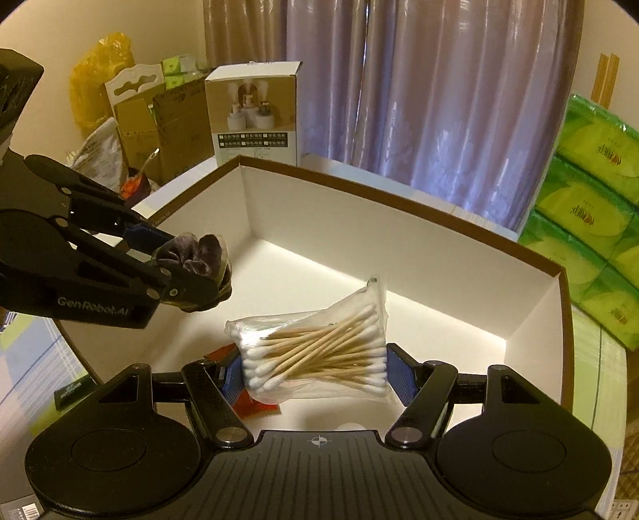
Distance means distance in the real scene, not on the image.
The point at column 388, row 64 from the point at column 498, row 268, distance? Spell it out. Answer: one thousand one hundred eighty-six millimetres
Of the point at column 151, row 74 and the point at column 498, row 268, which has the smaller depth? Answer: the point at column 498, row 268
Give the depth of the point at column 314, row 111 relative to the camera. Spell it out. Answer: one thousand three hundred twenty-nine millimetres
